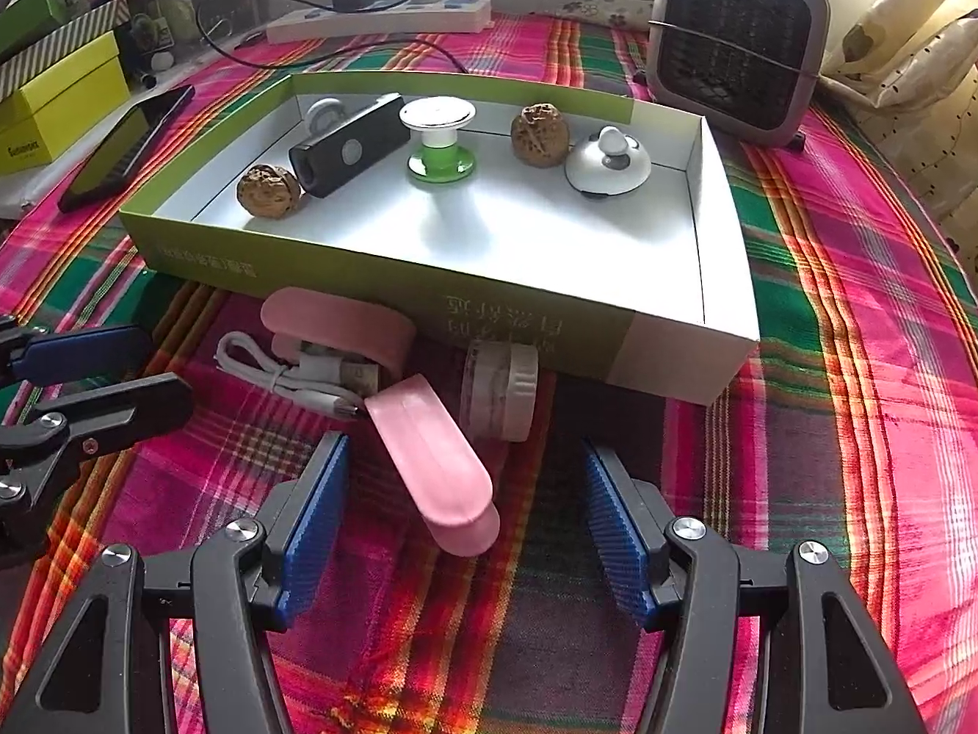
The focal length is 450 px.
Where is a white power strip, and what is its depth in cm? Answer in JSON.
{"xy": [382, 21], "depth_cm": 38.8}
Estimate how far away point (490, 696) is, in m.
0.08
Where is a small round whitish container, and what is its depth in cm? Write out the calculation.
Position in the image: (500, 392)
Edge pixels: (491, 441), (505, 341)
Span in pixels = sqrt((505 - 491)**2 + (441 - 341)**2) = 101 px
Physical span ~ 2.6 cm
Distance = focal length * physical span / span in pixels = 450 * 2.6 / 101 = 11.6 cm
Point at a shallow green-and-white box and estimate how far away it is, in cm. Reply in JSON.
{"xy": [522, 311], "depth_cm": 12.0}
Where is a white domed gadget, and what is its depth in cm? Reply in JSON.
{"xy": [606, 164], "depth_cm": 18.3}
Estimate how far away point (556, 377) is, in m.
0.14
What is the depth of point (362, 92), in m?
0.23
